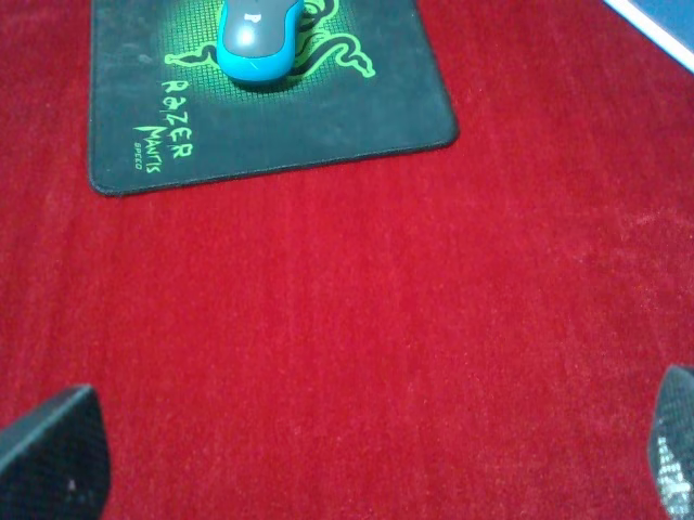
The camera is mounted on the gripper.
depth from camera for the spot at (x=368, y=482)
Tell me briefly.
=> Maybe 336 millimetres.
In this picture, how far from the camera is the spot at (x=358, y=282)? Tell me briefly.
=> Around 394 millimetres.
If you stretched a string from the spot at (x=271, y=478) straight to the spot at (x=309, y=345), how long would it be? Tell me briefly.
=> 75 millimetres or so.
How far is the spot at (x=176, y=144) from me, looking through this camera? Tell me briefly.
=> 443 millimetres.
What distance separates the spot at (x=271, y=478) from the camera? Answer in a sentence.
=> The depth is 337 millimetres.
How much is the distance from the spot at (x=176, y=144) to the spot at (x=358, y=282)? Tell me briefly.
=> Around 160 millimetres.
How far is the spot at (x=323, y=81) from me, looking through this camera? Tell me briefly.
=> Somewhere near 473 millimetres.
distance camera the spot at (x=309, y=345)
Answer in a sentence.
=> The depth is 374 millimetres.
